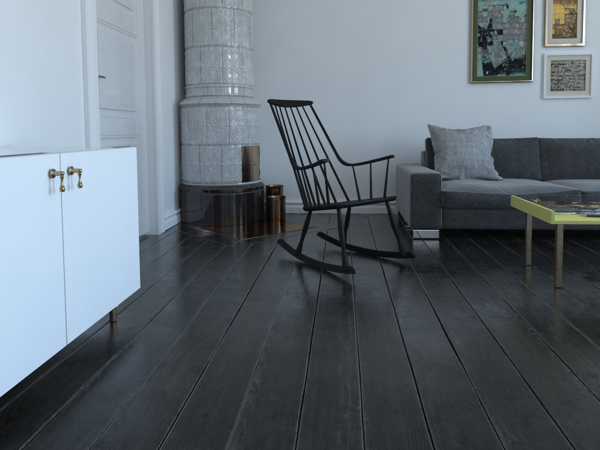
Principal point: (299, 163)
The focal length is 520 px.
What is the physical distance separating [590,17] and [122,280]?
4559 millimetres

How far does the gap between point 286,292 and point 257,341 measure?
59 centimetres

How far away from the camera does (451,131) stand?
4.26m

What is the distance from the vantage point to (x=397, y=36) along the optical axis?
15.7ft

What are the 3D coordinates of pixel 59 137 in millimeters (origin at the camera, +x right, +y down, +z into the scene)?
(-1224, -130, 2626)

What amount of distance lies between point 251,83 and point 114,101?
4.65ft

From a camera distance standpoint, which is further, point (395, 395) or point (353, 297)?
point (353, 297)

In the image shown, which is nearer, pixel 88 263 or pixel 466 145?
pixel 88 263

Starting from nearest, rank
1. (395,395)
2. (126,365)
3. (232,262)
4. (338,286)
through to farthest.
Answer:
(395,395) < (126,365) < (338,286) < (232,262)

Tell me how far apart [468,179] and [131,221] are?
112 inches

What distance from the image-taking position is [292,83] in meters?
4.89

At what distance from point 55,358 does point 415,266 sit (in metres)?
1.93

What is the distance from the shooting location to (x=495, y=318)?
2.17 m

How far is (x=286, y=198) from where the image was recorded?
16.3ft

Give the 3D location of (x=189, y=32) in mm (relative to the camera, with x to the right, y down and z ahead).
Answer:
(-939, -1113, 4386)

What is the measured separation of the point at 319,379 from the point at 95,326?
1010mm

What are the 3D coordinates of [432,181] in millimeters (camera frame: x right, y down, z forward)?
(947, 132, 3698)

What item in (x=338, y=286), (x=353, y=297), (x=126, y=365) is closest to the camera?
(x=126, y=365)

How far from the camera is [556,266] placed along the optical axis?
2571 mm

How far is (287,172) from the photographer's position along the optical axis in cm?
495

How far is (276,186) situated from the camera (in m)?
4.92

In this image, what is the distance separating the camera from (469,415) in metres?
1.44

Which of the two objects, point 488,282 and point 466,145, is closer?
point 488,282
